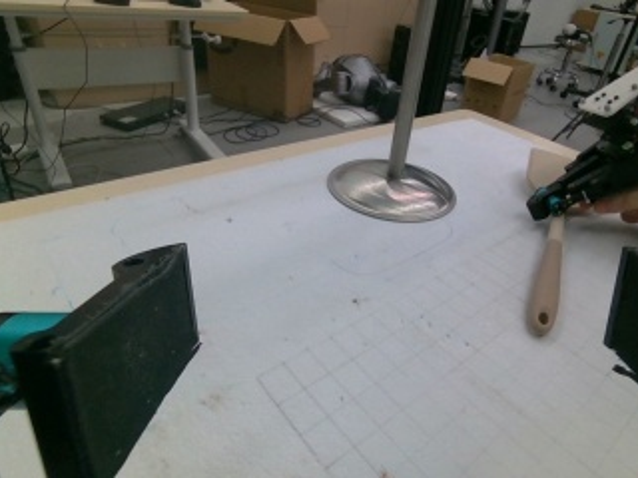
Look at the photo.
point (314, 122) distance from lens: 8 ft
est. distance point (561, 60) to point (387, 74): 6 ft
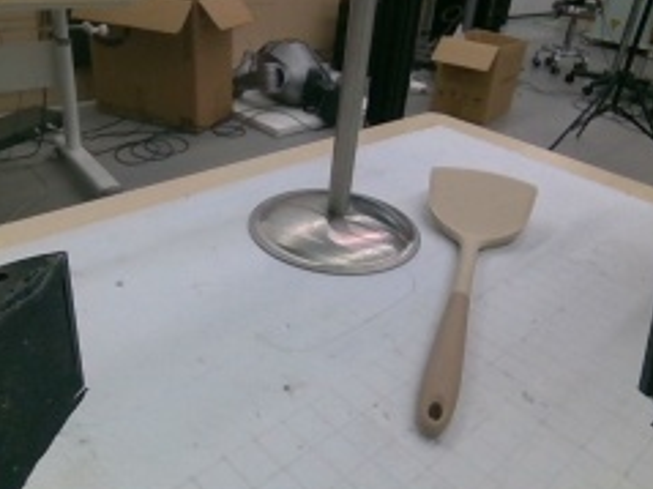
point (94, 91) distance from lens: 8 ft
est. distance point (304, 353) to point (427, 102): 9 ft
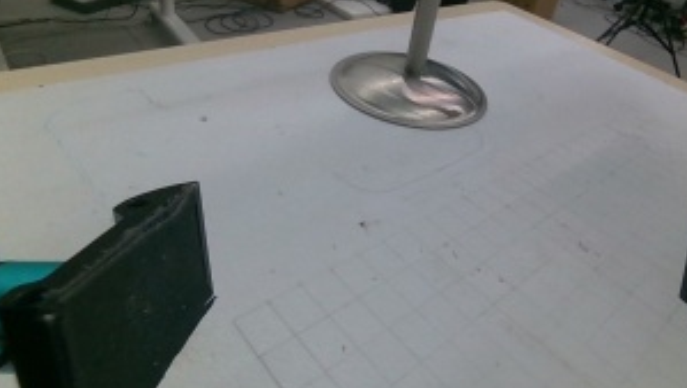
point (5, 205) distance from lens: 1 ft
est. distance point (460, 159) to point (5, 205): 1 ft
